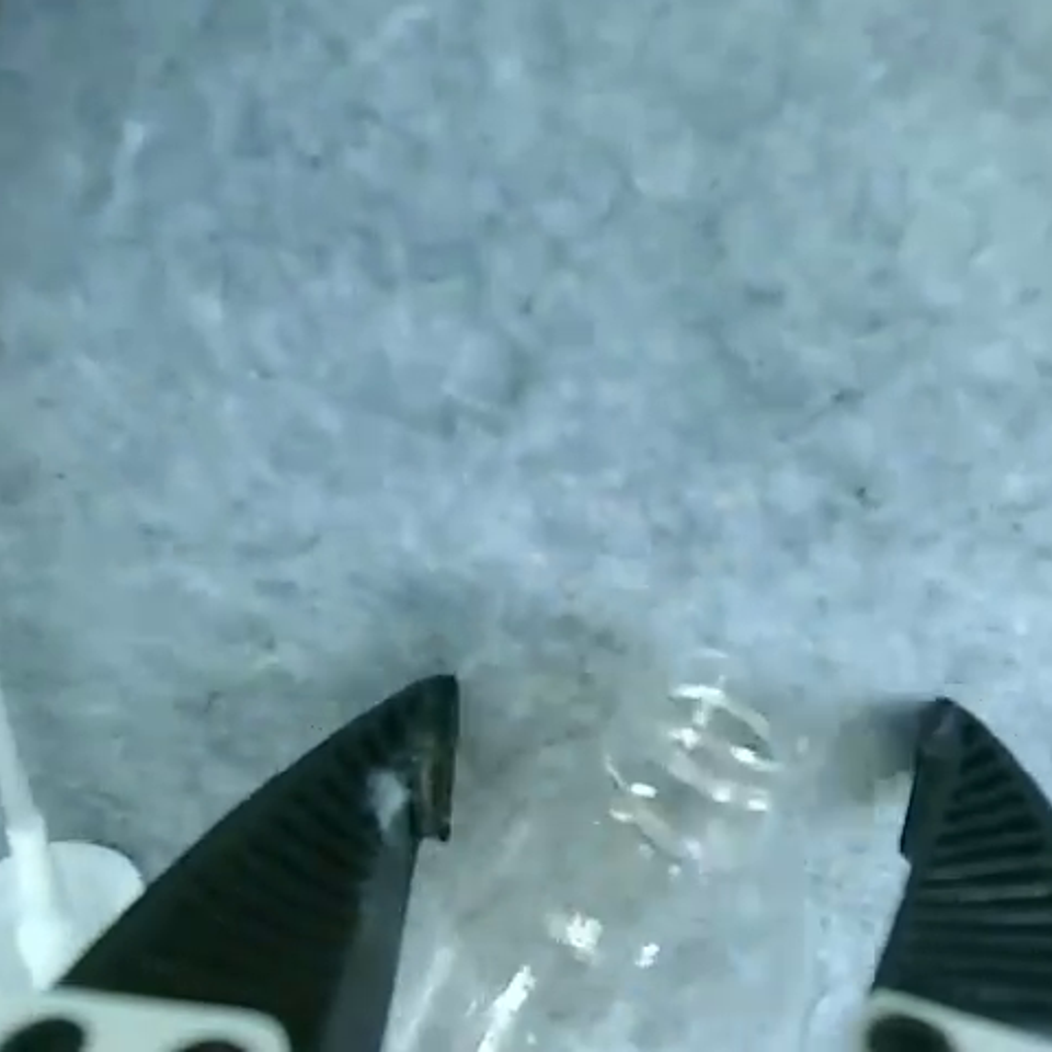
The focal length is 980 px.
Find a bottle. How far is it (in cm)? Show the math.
Pixel: (634, 921)
Opposite edges: (446, 851), (798, 851)
Apparent size = 798 - 446 = 352 px
Real size ≈ 4.6 cm
Distance from the camera = focal length · real size / apparent size = 980 · 4.6 / 352 = 12.8 cm
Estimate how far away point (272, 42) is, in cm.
8.9
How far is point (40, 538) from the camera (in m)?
0.11
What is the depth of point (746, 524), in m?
0.11
